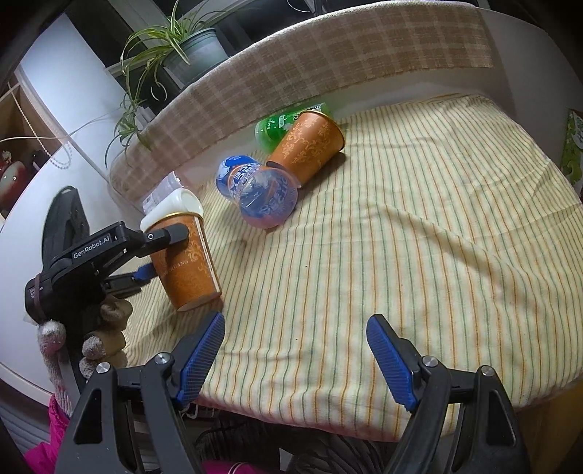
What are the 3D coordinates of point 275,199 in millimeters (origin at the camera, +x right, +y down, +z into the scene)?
(-18, -55, 228)

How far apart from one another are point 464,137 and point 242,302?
12.50 inches

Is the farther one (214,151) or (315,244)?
(214,151)

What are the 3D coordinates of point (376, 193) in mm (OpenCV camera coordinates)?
(82, -58, 206)

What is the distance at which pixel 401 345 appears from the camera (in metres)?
0.080

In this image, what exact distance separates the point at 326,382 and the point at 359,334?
0.041 meters

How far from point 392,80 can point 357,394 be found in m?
0.408

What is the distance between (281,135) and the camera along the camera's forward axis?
301 mm

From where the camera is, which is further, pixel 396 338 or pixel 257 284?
pixel 257 284

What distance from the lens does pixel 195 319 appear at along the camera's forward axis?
22.4cm

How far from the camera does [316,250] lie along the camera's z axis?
0.666 feet

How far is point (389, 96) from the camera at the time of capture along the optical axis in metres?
0.278

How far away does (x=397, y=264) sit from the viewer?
6.19 inches

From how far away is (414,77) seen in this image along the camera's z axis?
0.778ft

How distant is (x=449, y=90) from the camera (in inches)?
9.17

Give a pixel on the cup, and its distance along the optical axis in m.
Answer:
(183, 261), 0.183 m

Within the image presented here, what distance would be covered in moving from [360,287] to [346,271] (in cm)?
1.9

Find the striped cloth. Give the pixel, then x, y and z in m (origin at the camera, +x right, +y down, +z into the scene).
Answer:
[419,226], at (0.104, -0.021, 0.162)

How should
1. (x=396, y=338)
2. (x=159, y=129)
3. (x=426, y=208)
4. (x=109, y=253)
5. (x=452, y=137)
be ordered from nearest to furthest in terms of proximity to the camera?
(x=396, y=338)
(x=109, y=253)
(x=426, y=208)
(x=452, y=137)
(x=159, y=129)
